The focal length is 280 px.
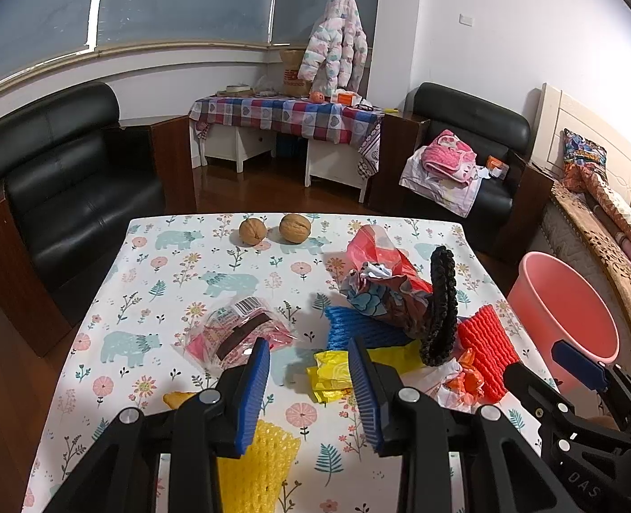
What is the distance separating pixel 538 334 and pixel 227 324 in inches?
13.45

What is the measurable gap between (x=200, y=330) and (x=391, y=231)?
11.15 inches

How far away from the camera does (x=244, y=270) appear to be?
29.9 cm

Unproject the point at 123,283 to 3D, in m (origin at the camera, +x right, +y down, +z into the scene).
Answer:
(-0.218, 0.027, 0.260)

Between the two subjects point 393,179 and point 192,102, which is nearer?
point 393,179

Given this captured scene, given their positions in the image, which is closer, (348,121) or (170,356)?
(170,356)

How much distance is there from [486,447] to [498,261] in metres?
1.48

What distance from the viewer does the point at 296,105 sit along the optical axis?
1355 mm

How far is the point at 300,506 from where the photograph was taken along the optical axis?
0.400 ft

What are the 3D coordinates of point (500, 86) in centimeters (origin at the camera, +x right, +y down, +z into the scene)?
(123.7, -116.5, 127.8)

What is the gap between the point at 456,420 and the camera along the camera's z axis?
6.7cm

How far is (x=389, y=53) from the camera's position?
56.83 inches

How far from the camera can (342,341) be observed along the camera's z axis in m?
0.21

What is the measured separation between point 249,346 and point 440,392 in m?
0.14

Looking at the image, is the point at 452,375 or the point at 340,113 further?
the point at 340,113

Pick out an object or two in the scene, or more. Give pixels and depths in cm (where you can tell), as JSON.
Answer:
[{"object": "yellow foam net", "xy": [255, 483]}, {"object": "clear pink packet", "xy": [236, 335]}, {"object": "yellow wrapper", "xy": [331, 370], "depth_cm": 18.3}, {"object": "blue foam net", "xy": [357, 331]}, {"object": "red printed bag", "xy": [380, 280], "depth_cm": 19.8}, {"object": "floral table", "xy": [169, 280], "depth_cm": 27.6}]

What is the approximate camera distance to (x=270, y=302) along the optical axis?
26.8 centimetres

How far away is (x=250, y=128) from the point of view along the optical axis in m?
1.70
